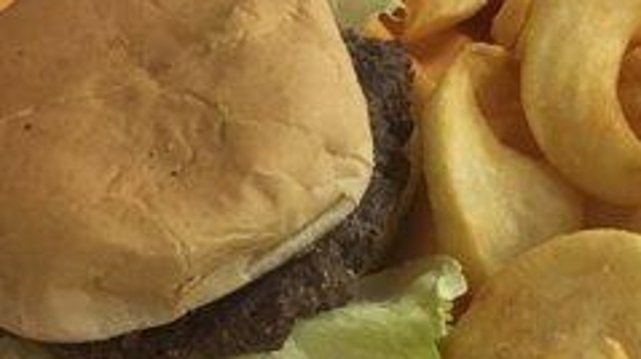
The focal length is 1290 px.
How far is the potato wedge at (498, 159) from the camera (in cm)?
31.7
